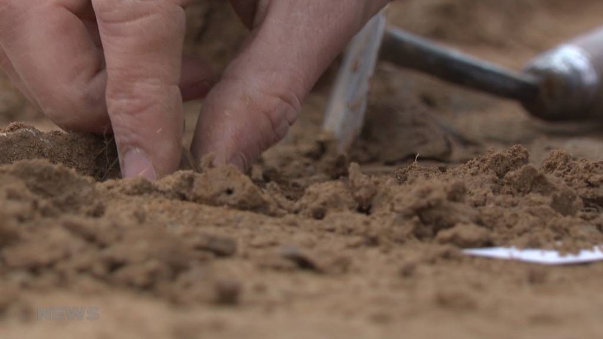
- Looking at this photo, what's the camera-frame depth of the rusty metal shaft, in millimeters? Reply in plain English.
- The photo places the rusty metal shaft at a depth of 366 mm.
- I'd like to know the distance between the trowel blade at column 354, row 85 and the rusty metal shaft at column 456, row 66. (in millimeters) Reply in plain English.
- distance from the trowel blade at column 354, row 85 to the rusty metal shaft at column 456, row 66 is roughly 63 mm
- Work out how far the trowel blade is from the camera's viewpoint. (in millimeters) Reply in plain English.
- In this image, the depth of the trowel blade is roughly 316 mm.
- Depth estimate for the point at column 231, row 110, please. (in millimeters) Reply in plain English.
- The distance from the camera to the point at column 231, row 110 is 231 mm.
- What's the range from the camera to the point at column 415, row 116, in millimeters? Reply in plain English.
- Looking through the camera, the point at column 415, row 116 is about 335 mm away.
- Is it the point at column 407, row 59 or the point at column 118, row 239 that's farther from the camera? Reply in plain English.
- Between the point at column 407, row 59 and the point at column 118, row 239, the greater distance from the camera belongs to the point at column 407, row 59.
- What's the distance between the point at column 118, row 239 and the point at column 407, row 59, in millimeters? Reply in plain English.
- The point at column 118, row 239 and the point at column 407, row 59 are 199 mm apart.
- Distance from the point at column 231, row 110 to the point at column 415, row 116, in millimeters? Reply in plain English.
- The segment joining the point at column 415, row 116 and the point at column 231, row 110 has a length of 116 mm.
